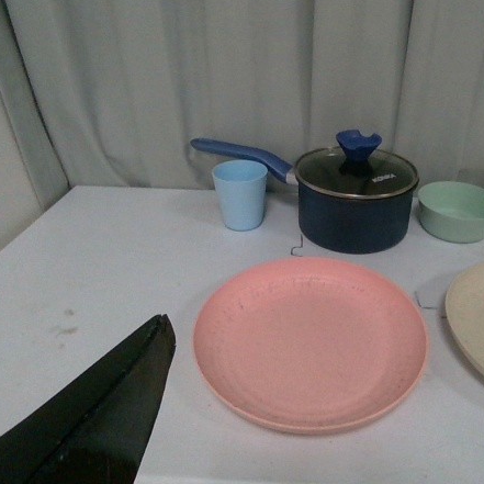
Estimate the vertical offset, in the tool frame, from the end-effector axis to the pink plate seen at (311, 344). down by 9.9 inches
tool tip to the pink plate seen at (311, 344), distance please 13.8 inches
